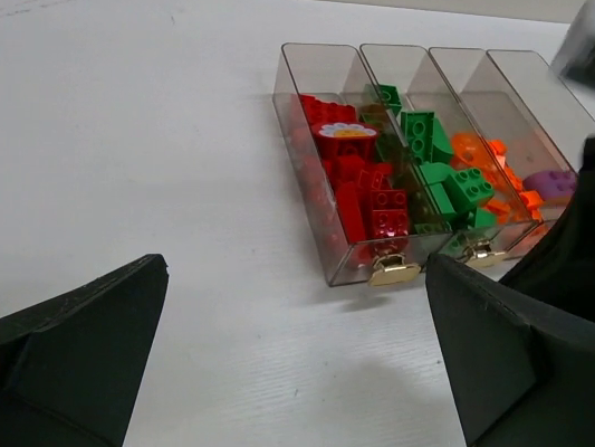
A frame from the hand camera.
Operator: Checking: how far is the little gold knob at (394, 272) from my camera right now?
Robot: Maybe 0.314 m.
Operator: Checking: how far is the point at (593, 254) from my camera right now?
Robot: Maybe 0.191 m.
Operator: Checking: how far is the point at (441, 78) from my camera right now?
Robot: Maybe 0.427 m.
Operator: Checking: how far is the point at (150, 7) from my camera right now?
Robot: Maybe 0.494 m.
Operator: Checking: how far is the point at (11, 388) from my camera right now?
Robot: Maybe 0.077 m.
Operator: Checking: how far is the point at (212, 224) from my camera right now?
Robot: Maybe 0.352 m.
